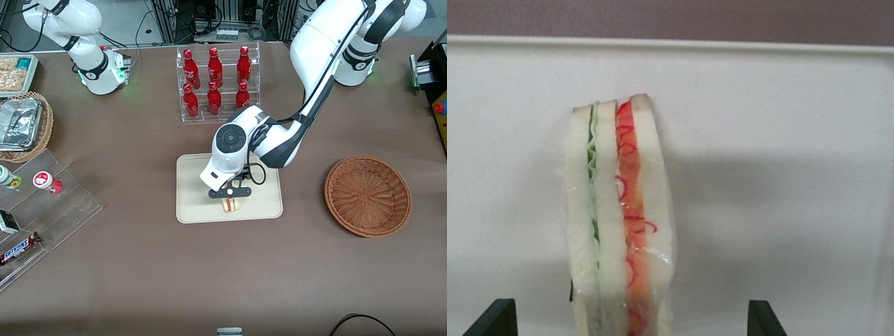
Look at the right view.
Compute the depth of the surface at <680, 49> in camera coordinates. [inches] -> About 9.2in
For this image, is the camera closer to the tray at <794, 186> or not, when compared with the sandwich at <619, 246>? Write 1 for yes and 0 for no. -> 0
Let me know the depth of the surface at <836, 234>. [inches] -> About 10.3in
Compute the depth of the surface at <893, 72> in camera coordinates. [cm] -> About 24.6cm
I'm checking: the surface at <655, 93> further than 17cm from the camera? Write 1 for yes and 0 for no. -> 1
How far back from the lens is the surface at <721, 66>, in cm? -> About 23.8cm
